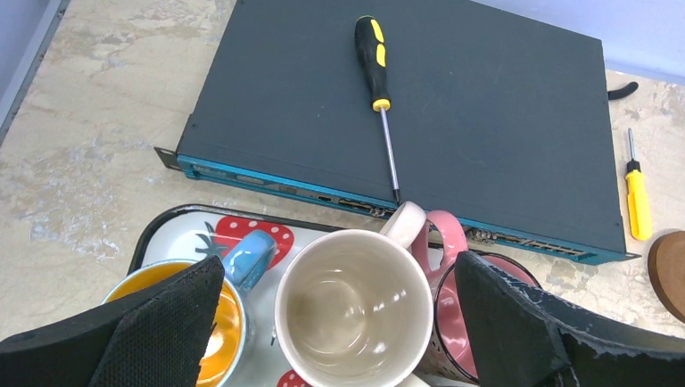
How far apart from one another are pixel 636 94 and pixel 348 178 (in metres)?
0.454

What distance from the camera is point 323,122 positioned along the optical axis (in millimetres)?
367

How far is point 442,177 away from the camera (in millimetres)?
367

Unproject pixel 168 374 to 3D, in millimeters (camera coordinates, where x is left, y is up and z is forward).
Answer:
(47, -49, 105)

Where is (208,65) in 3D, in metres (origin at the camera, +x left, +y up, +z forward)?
(0.145, 0.139, 0.423)

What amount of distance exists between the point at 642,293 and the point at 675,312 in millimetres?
37

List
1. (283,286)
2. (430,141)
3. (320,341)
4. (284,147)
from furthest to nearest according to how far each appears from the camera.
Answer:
(430,141) > (284,147) > (320,341) > (283,286)

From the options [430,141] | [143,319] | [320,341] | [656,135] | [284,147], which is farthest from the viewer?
[656,135]

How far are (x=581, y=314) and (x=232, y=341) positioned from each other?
0.647 feet

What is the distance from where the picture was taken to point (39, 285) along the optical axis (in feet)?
1.061

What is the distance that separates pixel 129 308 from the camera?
0.305 ft

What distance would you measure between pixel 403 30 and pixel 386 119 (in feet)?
0.392

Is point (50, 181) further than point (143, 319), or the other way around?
point (50, 181)

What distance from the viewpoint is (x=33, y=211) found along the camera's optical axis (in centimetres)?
34.3

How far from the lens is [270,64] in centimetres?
38.1

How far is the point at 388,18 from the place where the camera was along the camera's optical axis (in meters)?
0.426

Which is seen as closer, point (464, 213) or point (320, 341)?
point (320, 341)

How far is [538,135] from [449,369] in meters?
0.283

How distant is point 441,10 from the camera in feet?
1.456

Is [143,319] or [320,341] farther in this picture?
[320,341]

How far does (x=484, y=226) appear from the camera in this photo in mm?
356

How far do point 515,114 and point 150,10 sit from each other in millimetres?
422

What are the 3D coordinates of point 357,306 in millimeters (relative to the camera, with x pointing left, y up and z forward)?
(-13, -100, 338)
